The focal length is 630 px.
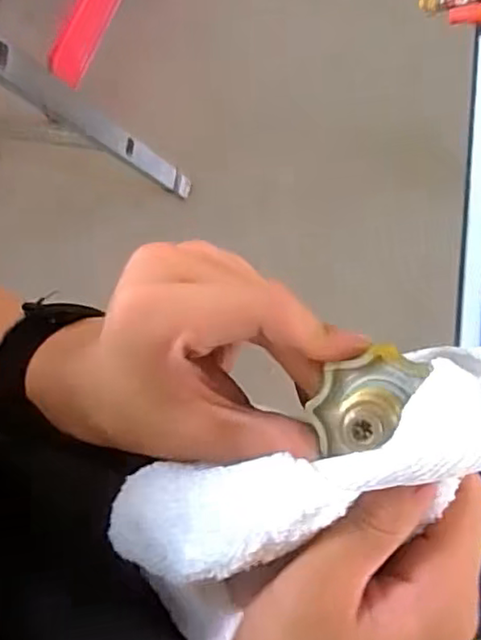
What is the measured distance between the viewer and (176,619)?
1.269 ft

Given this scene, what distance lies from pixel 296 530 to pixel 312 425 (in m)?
0.042

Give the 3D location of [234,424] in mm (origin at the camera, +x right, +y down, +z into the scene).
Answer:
(-1, 38, 230)

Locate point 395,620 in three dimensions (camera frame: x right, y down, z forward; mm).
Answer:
(48, 91, 187)

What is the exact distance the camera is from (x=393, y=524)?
193mm

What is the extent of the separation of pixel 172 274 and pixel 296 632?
0.121 m

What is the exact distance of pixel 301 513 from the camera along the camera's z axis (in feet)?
0.626

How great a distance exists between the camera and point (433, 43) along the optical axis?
194.8 cm

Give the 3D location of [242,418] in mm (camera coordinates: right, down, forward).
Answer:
(2, 35, 229)

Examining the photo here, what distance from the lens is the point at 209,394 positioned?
228mm

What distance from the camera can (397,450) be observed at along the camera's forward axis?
18.7cm

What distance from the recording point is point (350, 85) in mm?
2184

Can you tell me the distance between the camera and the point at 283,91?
2.331 meters

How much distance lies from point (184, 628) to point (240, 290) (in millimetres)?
262

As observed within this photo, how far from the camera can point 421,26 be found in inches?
78.73
